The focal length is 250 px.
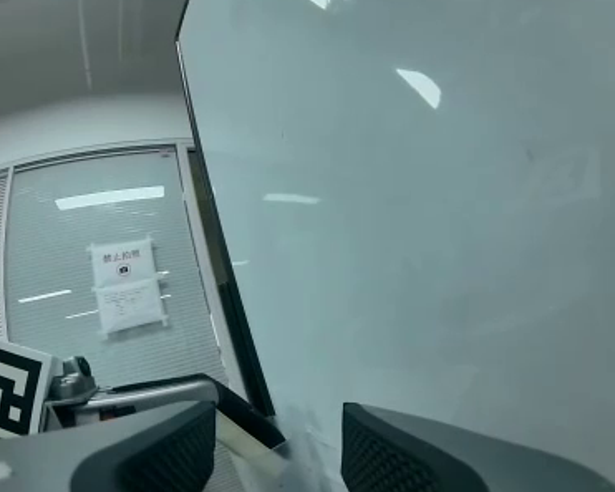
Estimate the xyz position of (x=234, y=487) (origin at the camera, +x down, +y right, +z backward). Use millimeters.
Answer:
(1180, -334, -852)

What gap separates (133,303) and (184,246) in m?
0.411

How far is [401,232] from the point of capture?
12.4cm

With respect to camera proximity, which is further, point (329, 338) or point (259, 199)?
point (259, 199)

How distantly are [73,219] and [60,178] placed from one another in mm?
311

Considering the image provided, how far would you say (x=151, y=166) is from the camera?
1.348 m

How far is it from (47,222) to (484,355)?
1660 mm

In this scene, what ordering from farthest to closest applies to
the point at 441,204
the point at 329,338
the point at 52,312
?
the point at 52,312, the point at 329,338, the point at 441,204

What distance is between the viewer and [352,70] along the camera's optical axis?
0.440 ft

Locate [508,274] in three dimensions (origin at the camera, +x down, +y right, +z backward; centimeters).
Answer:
(0.8, 8.0, -8.7)

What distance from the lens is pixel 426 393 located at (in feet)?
0.372

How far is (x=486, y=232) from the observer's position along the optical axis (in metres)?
0.093

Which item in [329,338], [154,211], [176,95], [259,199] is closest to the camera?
[329,338]

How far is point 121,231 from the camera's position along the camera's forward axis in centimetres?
111.8

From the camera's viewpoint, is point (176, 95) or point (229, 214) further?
point (176, 95)

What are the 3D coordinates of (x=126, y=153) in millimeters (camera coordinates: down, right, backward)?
(-610, -1078, -1297)

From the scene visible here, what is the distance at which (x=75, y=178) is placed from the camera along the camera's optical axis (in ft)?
3.565

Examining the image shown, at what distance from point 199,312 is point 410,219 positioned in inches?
49.18

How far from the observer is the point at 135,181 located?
4.143 ft

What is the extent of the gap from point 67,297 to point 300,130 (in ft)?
4.424

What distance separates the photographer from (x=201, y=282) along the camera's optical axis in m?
1.230

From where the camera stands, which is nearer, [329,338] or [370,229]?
[370,229]

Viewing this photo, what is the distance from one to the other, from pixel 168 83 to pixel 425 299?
2.288 meters
